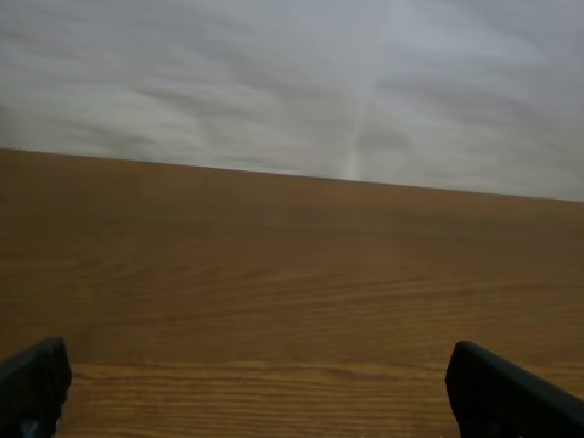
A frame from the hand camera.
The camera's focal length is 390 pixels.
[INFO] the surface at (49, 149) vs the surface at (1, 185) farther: surface at (49, 149)
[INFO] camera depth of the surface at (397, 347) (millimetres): 363
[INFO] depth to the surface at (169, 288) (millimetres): 364
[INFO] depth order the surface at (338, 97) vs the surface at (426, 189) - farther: surface at (426, 189)
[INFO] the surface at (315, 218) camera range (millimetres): 545
